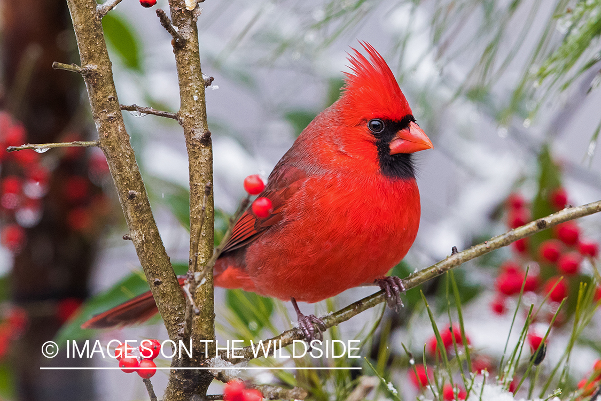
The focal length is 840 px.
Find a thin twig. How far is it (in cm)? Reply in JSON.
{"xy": [192, 270], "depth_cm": 41.6}
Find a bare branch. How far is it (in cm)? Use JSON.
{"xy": [55, 144], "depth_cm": 42.1}
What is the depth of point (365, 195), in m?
0.548
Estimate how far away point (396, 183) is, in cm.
55.9
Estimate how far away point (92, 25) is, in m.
0.440
